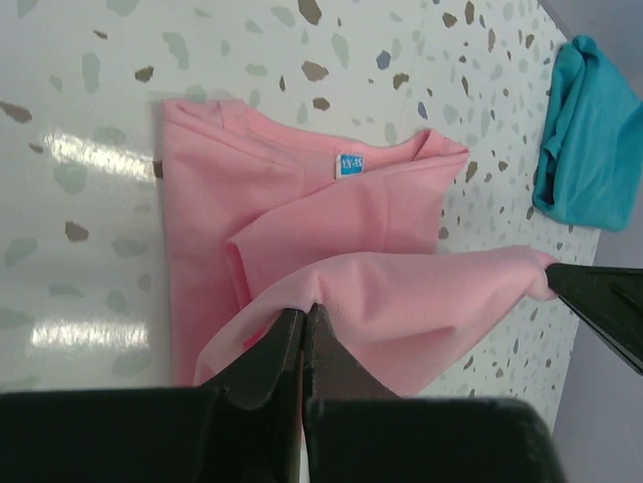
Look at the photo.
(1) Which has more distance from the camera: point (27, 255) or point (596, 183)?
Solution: point (596, 183)
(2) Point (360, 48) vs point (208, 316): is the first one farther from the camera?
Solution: Yes
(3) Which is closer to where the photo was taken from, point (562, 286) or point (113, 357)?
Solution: point (113, 357)
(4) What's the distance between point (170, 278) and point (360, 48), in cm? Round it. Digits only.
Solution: 20
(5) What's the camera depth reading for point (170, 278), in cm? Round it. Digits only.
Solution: 21
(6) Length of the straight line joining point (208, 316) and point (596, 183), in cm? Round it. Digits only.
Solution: 52
